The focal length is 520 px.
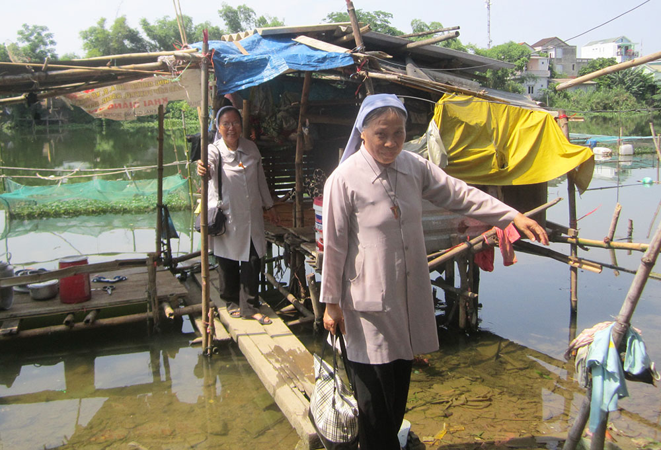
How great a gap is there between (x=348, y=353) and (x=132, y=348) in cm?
400

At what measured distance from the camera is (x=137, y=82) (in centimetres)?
590

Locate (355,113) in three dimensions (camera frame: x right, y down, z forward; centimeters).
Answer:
(37, -164, 768)

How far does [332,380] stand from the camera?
2846mm

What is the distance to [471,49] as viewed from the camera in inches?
2106

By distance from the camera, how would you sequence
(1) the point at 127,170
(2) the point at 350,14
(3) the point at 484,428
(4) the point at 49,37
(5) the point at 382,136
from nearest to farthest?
(5) the point at 382,136, (3) the point at 484,428, (2) the point at 350,14, (1) the point at 127,170, (4) the point at 49,37

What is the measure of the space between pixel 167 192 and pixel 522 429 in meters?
11.0

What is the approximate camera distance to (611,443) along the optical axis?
3.55m

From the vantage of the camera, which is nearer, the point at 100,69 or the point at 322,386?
the point at 322,386

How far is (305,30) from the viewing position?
6.42 metres

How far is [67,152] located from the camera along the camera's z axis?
28.5 m

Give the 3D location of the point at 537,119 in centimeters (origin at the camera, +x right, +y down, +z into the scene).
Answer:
(223, -114, 562)

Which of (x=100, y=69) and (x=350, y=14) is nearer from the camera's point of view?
(x=100, y=69)

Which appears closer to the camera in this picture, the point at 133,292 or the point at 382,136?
the point at 382,136

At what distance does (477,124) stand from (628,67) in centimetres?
299

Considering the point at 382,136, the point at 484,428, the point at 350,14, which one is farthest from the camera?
the point at 350,14

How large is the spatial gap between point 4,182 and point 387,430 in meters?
12.9

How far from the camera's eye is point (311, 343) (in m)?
6.05

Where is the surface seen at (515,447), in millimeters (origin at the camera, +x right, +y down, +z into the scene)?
(1336, 1605, 3760)

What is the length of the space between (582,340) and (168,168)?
20.6 metres

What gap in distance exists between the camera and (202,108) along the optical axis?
461 centimetres

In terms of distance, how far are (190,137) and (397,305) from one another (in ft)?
13.9

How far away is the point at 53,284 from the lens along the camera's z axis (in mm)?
5773
